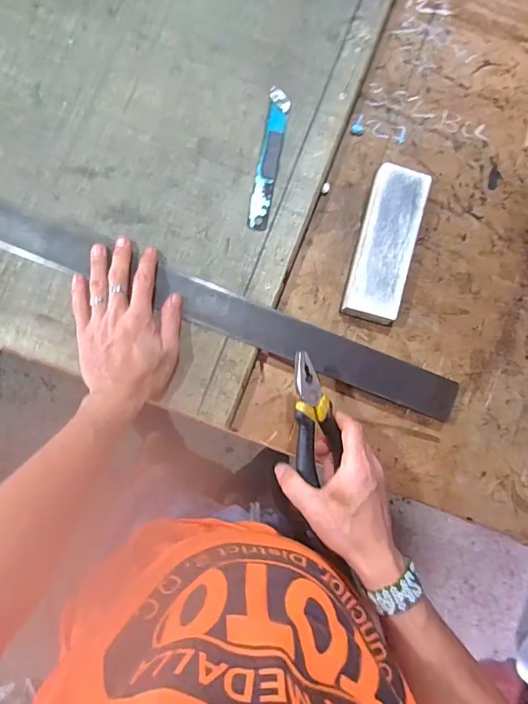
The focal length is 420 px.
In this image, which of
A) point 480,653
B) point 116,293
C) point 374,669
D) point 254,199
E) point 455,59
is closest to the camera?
point 374,669

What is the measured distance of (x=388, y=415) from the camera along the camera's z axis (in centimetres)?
51.4

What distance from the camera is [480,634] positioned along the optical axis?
128.8 centimetres

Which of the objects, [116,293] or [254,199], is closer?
[116,293]

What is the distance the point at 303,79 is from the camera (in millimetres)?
505

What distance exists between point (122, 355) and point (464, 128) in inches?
19.93

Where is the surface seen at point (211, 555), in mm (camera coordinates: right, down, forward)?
(-43, 165, 344)

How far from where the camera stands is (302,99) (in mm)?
503

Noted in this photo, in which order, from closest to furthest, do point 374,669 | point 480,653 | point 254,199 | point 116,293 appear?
point 374,669
point 116,293
point 254,199
point 480,653

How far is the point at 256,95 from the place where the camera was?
499 millimetres

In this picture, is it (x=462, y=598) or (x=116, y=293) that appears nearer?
(x=116, y=293)

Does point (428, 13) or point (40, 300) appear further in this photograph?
point (428, 13)

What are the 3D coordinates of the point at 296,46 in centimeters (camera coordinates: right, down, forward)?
(3.9, -36.6, 50.8)

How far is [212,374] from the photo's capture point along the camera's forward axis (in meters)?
0.476

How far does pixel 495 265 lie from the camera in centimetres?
53.3

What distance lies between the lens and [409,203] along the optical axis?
495 mm

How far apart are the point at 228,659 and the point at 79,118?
1.752 feet

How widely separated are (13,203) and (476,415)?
0.593 m

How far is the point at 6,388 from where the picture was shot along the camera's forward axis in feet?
4.081

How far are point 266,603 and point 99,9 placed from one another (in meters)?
0.638

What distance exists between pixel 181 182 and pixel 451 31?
40.8 centimetres

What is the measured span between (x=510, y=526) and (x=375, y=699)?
1.094ft

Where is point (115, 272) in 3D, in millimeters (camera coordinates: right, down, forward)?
(-155, -83, 444)
